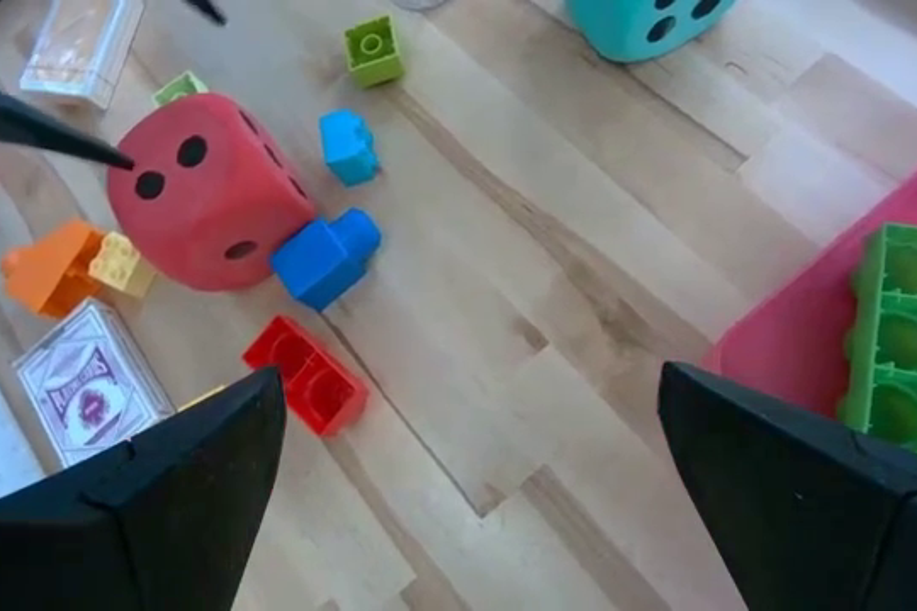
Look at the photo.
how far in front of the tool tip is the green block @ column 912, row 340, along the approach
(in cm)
Close to 11.7 cm.
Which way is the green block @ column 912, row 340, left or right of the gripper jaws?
Confirmed: right.
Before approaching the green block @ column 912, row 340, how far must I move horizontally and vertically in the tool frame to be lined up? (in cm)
It's 19.3 cm right and 4.1 cm down.
